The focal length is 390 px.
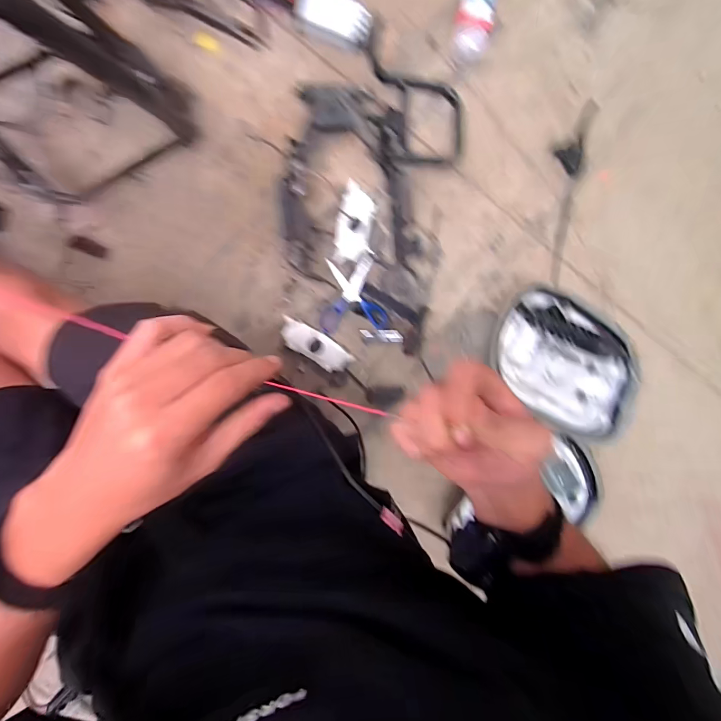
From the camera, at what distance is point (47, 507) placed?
217 mm

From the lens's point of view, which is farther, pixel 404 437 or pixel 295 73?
pixel 295 73

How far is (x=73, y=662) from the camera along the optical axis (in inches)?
14.61

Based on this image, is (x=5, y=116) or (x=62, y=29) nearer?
(x=62, y=29)

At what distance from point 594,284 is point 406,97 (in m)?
0.54

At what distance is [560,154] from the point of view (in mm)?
787

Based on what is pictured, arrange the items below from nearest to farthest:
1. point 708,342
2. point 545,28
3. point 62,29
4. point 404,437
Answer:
point 404,437 < point 62,29 < point 545,28 < point 708,342

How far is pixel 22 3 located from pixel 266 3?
18.35 inches

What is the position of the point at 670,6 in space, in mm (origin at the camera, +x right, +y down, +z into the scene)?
(611, -697, 775)

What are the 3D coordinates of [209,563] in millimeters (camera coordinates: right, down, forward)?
(-128, 173, 335)

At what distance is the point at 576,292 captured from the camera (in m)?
0.87

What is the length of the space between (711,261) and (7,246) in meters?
1.36

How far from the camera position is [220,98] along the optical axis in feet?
2.32

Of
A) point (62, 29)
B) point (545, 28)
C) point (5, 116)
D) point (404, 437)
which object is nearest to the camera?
point (404, 437)

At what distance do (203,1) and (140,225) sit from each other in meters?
0.39

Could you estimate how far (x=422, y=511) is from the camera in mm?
803

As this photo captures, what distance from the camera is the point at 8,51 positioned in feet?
2.23

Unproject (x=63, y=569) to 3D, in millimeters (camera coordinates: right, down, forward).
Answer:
(-164, 116, 217)

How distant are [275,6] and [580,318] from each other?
805 millimetres

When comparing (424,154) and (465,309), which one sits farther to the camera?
(465,309)

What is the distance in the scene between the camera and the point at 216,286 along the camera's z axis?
726 mm

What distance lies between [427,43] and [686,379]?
90.0 cm

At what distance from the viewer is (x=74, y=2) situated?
56.8cm
